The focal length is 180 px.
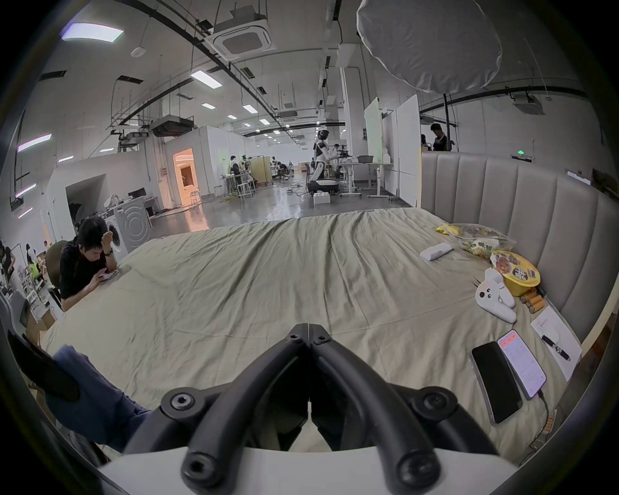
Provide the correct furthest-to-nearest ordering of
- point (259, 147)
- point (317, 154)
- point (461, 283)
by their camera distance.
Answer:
1. point (259, 147)
2. point (317, 154)
3. point (461, 283)

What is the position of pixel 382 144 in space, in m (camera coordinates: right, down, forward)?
(1.463, -2.084, 3.120)

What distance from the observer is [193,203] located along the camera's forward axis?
5802 millimetres

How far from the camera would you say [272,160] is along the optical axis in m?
6.362

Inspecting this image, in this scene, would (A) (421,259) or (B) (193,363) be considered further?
(A) (421,259)

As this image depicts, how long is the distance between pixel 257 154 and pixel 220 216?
4.004 m

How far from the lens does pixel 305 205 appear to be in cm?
354.5

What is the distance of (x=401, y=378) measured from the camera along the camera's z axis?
8.47 inches

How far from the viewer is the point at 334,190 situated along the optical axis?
391.6cm

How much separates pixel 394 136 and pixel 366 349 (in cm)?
372.1

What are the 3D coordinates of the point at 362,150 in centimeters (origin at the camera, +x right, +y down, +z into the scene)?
(160.6, -296.9, 492.7)

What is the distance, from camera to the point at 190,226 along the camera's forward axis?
11.331 feet

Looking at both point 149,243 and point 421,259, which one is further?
point 149,243

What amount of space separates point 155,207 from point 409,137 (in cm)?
829.1

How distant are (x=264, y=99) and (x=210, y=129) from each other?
2.450 m

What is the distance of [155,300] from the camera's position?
42.0 cm

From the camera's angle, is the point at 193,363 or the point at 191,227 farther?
the point at 191,227

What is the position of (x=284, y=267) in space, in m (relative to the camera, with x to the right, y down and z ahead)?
(-0.076, 0.059, 0.550)

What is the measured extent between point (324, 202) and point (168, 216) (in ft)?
16.958

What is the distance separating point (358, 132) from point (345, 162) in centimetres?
207.2

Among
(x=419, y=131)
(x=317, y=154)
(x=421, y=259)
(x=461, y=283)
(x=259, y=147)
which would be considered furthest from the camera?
(x=259, y=147)

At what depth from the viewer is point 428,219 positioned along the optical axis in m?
0.783

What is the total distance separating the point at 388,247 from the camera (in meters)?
0.596
